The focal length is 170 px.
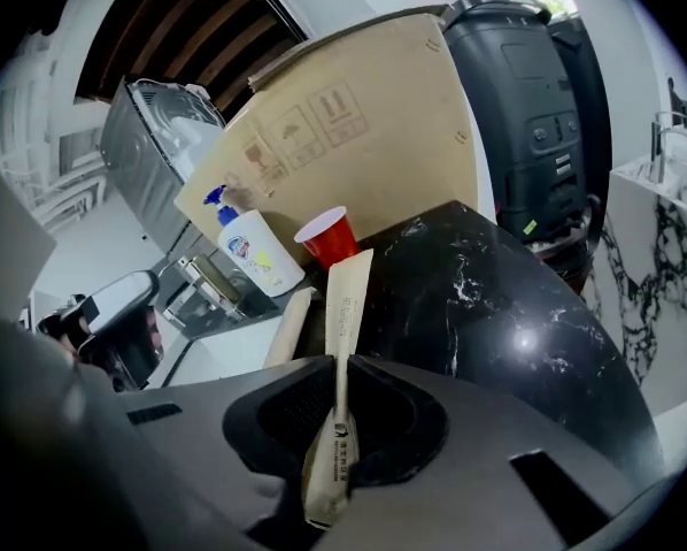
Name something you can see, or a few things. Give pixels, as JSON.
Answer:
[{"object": "thin beige sachet", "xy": [346, 301]}]

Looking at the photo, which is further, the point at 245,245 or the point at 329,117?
the point at 245,245

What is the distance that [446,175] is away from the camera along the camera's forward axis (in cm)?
20.1

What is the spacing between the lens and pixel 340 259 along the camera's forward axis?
0.207 metres

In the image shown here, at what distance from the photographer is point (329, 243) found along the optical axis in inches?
7.54

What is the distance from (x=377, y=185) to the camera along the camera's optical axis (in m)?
0.221

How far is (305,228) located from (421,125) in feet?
0.647

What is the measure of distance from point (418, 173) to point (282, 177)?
7.44 inches

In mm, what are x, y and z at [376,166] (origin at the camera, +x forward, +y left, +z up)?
(200, -42, 142)

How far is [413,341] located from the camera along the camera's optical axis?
123 millimetres

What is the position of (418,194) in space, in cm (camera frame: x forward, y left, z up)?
(22.8, -11.1, 11.8)

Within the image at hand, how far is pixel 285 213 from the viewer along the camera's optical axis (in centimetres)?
25.7

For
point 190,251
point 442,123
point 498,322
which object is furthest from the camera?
point 190,251

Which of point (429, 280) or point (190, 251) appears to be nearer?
point (429, 280)

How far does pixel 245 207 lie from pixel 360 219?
0.188 metres

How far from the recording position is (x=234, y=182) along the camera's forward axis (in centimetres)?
21.8

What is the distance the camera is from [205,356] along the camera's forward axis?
0.336 meters

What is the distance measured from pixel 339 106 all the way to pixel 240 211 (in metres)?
0.213
